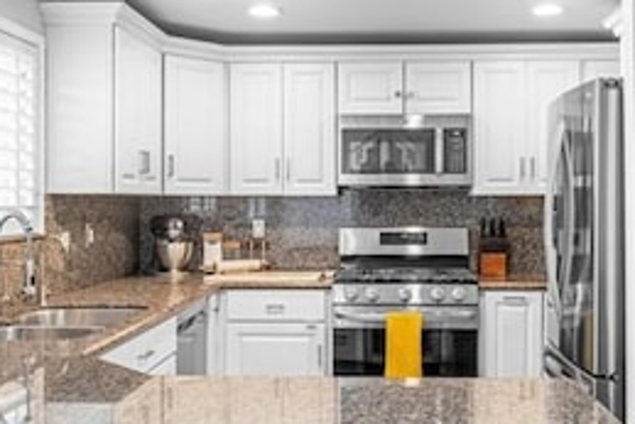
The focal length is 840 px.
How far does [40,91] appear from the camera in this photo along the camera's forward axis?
366 cm

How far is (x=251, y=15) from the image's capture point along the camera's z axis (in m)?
4.29

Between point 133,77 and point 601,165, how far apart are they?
86.3 inches

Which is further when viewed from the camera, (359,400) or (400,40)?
(400,40)

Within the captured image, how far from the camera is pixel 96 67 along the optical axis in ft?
12.3

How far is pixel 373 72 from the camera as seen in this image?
4.72m

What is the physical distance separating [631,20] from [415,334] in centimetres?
185

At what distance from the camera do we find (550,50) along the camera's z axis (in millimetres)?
4570

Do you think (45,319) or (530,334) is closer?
(45,319)

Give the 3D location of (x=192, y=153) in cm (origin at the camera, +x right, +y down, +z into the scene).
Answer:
(-68, -32, 462)

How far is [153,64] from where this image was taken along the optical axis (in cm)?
428

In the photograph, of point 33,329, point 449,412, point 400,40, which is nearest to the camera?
point 449,412

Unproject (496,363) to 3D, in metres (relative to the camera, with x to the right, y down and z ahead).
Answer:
(0.94, 0.79, 4.34)

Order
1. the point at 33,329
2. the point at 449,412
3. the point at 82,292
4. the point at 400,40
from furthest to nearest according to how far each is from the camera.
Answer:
the point at 400,40
the point at 82,292
the point at 33,329
the point at 449,412

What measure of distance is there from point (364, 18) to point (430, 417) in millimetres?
3034

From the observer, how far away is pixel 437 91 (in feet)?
15.3

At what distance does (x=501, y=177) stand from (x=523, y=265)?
2.08 feet

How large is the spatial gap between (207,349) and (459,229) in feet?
5.42

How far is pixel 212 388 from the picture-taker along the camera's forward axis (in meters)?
1.86

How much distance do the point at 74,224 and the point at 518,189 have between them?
235cm

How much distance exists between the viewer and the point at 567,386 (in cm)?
188

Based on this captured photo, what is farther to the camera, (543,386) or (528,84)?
(528,84)

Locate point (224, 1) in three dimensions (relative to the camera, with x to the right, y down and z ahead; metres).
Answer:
(-0.44, -1.00, 3.99)
